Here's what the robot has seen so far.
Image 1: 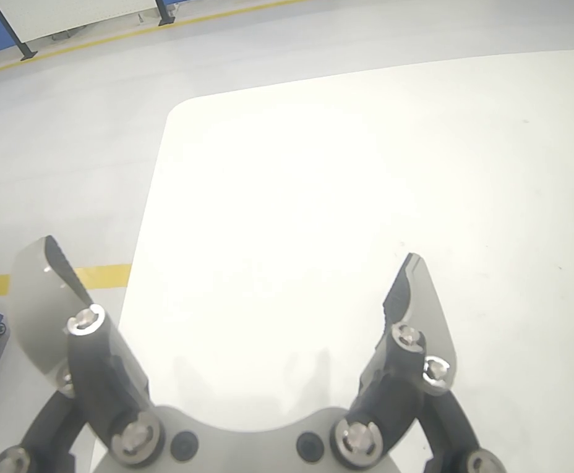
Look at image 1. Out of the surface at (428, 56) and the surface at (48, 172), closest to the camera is the surface at (48, 172).
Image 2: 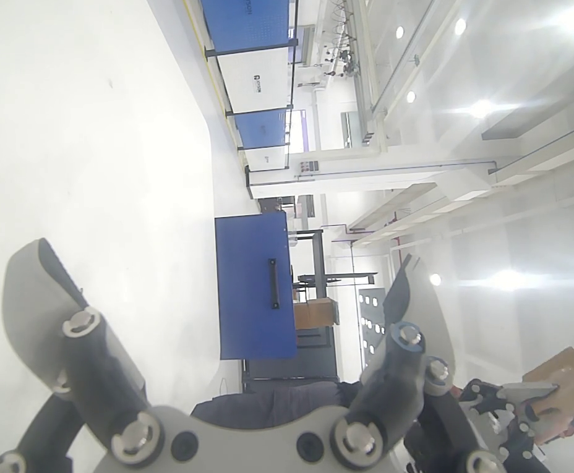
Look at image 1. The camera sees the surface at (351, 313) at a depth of 28 cm.
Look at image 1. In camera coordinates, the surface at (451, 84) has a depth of 49 cm.
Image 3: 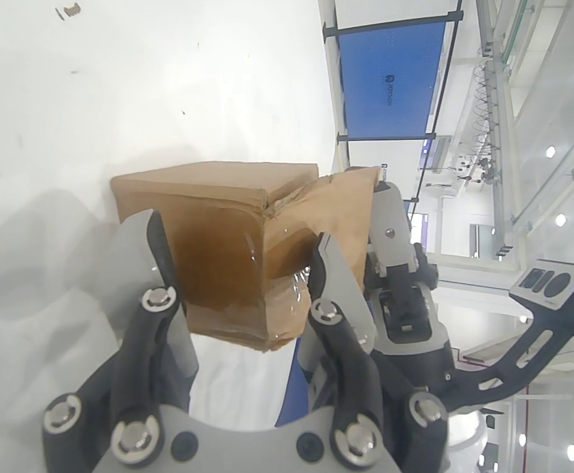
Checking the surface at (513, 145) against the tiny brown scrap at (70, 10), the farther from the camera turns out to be the surface at (513, 145).
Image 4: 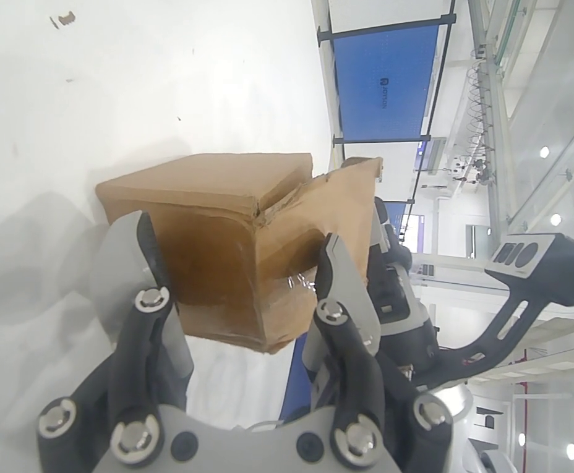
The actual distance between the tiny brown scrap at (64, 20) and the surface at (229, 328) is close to 14 cm.
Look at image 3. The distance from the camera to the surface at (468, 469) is 19 cm.
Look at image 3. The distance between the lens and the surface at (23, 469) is 10 cm.
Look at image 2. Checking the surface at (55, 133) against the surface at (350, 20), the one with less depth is the surface at (55, 133).
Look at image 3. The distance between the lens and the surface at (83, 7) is 11 cm.
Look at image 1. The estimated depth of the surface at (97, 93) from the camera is 197 cm.
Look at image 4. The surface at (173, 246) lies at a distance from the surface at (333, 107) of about 397 cm.
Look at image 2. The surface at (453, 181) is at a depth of 682 cm.
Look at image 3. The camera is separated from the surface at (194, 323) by 13 cm.
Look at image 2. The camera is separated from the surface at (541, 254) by 561 cm.
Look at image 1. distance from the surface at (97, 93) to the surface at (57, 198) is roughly 101 cm
